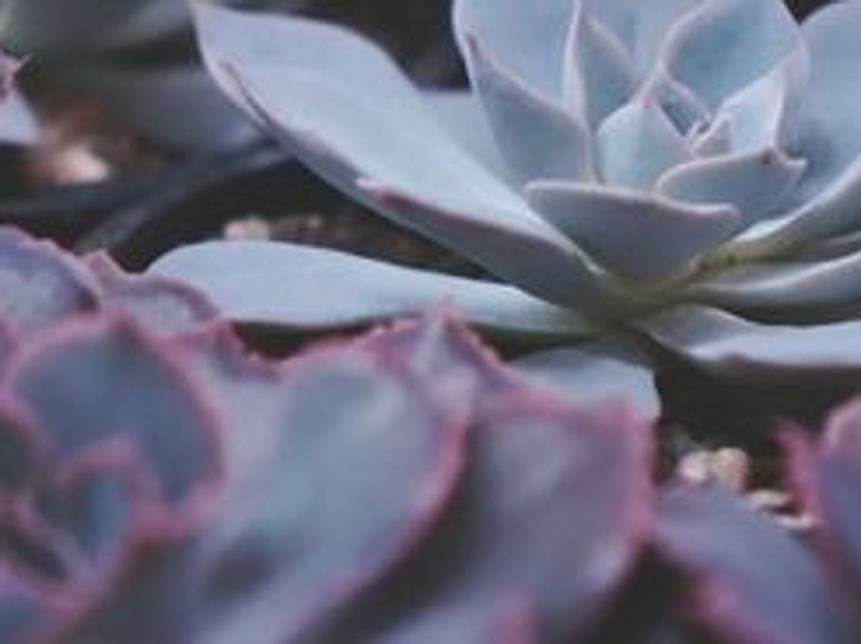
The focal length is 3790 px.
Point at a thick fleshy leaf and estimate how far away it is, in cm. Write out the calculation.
Pixel: (362, 299)
Opposite edges: (152, 264), (589, 323)
Size in the image = √((589 − 152)² + (323 − 264)²) = 441 px
True size ≈ 4.9 cm
Distance = focal length × true size ÷ size in the image = 3790 × 4.9 ÷ 441 = 42.1 cm
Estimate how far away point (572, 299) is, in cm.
42.5
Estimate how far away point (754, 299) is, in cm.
42.4
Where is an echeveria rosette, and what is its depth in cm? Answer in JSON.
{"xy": [691, 180], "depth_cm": 42.0}
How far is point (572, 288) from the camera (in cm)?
42.3
